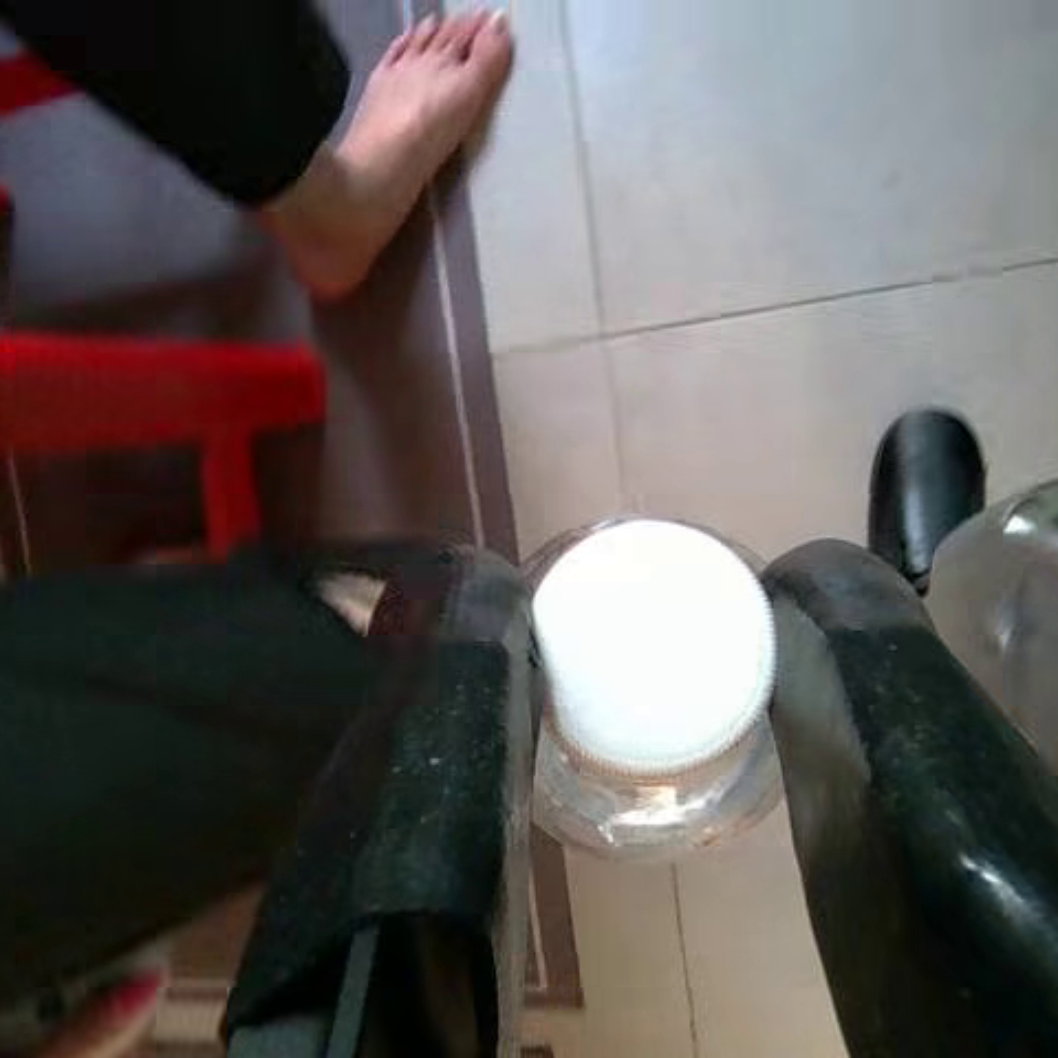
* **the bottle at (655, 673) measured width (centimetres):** 2.3
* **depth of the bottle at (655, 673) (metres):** 0.090
